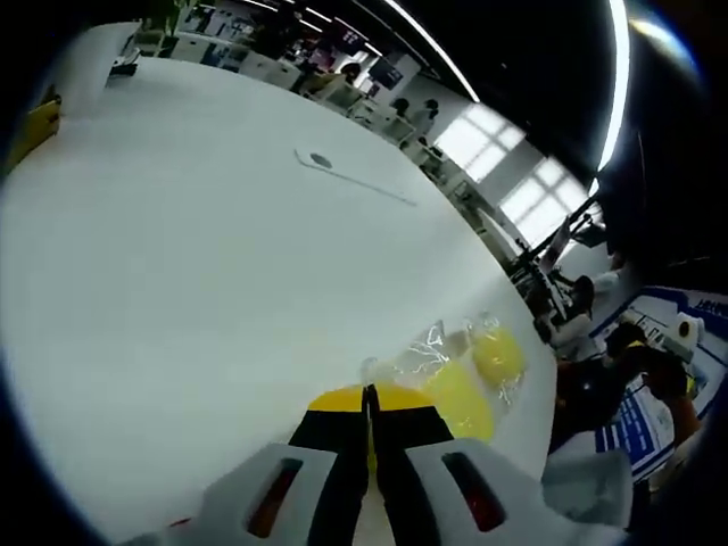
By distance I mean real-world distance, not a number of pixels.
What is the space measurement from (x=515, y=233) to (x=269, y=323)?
4972 millimetres

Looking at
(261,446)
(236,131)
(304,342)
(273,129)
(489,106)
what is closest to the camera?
(261,446)

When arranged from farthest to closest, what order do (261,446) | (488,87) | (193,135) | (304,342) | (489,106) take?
1. (489,106)
2. (488,87)
3. (193,135)
4. (304,342)
5. (261,446)

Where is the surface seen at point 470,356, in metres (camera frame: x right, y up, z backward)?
(0.121, -0.099, -0.258)

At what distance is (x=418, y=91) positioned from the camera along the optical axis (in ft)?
16.589

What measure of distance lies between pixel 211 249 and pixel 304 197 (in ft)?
0.453

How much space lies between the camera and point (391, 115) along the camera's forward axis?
2454 mm

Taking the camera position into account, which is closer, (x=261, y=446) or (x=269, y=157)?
(x=261, y=446)

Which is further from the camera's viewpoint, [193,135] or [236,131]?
[236,131]

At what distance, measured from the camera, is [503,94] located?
125.96 inches

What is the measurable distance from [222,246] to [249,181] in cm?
9.9

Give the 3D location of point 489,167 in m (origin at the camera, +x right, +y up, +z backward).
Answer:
(2.555, 2.232, -4.283)

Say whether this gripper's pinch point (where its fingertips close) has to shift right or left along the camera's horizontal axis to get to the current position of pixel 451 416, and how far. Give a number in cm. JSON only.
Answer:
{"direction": "right", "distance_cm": 5.3}

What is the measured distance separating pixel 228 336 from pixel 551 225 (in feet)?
16.702

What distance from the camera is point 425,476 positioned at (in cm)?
4.2

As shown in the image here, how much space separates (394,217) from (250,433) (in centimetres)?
35.3

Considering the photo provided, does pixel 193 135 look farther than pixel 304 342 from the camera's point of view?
Yes

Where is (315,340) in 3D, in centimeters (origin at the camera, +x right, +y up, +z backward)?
(-3.5, -4.4, -15.1)

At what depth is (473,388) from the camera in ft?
0.510

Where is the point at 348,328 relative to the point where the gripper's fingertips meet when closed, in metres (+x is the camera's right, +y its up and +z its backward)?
(-0.012, 0.010, -0.052)

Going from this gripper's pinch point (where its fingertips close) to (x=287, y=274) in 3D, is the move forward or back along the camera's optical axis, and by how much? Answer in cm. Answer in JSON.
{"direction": "forward", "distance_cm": 4.7}

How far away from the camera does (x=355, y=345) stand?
169 mm

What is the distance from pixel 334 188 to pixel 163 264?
0.825 feet

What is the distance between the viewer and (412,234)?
1.259ft

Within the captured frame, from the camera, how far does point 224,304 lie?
12.4 cm

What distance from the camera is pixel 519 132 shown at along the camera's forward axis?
3.767 meters

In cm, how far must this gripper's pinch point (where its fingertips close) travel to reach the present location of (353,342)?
4.6
